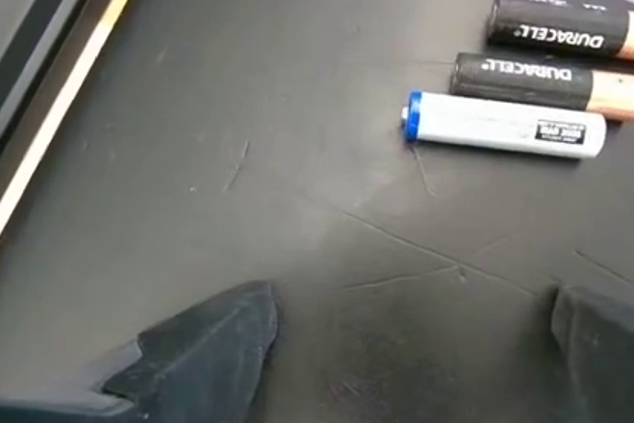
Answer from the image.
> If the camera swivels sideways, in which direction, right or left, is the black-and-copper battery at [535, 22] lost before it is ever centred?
left
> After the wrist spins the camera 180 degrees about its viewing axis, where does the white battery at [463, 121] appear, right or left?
left
